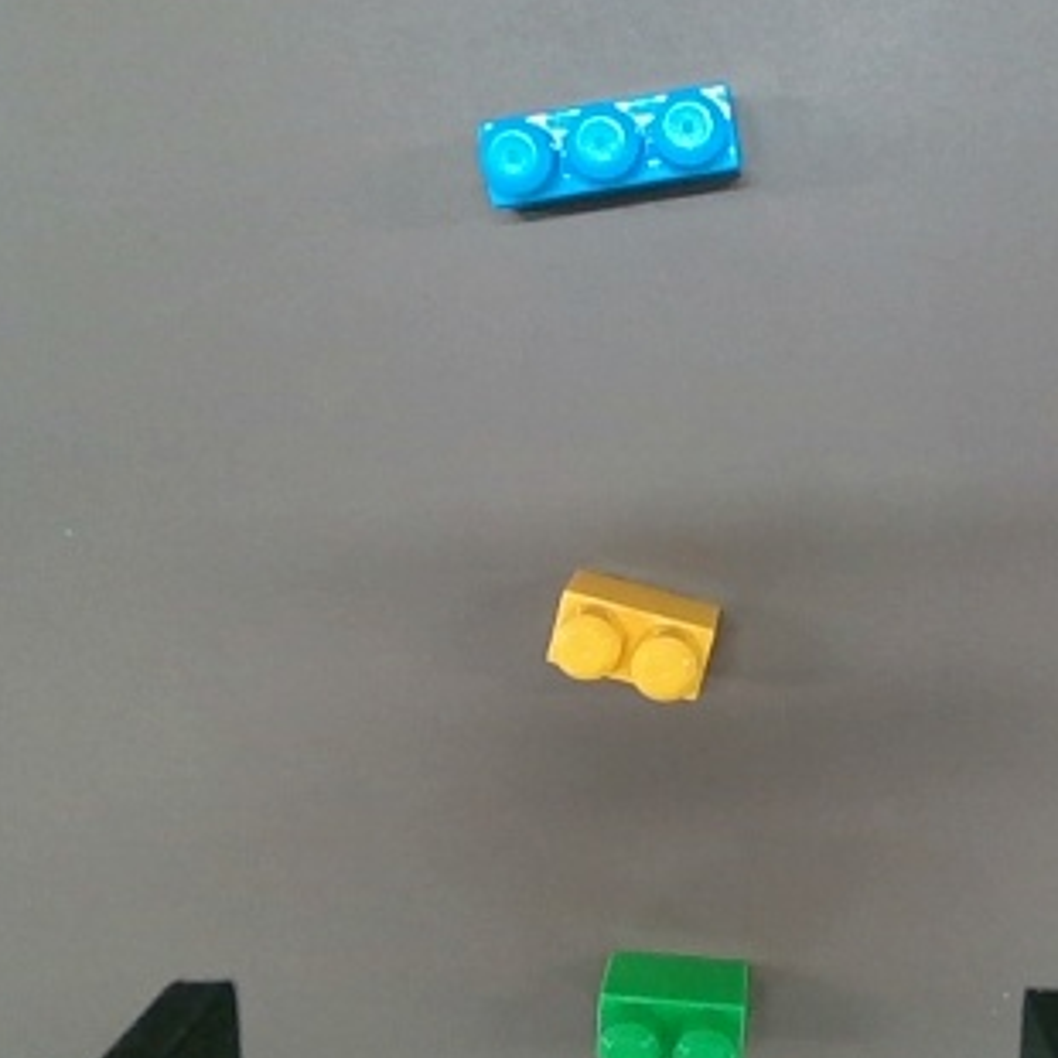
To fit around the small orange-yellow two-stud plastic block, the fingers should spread 4.2 centimeters.
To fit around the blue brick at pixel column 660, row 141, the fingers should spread 3.1 centimeters.
